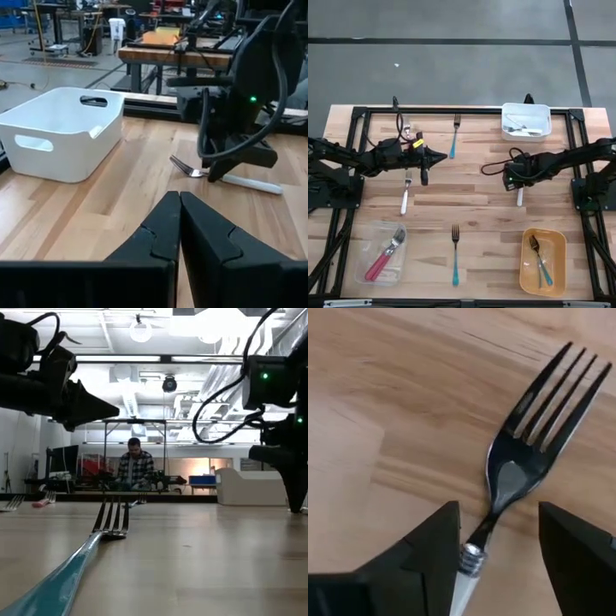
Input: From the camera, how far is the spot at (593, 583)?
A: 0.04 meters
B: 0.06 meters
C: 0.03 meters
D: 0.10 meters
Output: B
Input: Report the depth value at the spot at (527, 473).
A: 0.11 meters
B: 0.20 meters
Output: A
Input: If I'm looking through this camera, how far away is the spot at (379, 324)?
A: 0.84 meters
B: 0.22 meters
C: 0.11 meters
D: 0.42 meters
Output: C
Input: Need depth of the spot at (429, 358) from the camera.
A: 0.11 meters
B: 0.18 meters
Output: A
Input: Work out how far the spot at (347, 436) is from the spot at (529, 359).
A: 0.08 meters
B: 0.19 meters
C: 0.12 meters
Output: A
